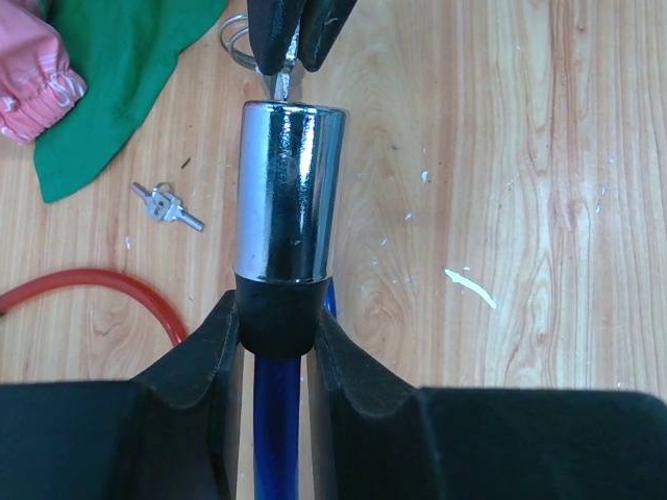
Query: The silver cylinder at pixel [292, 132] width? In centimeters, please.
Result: 2.1cm
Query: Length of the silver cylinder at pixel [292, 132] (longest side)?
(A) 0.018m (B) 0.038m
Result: B
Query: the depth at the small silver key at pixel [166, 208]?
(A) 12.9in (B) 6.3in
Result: A
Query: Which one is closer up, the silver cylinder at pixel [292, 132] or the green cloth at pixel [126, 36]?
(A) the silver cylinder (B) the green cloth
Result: A
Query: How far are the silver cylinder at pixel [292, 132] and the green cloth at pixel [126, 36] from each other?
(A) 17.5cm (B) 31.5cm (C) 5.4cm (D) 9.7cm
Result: B
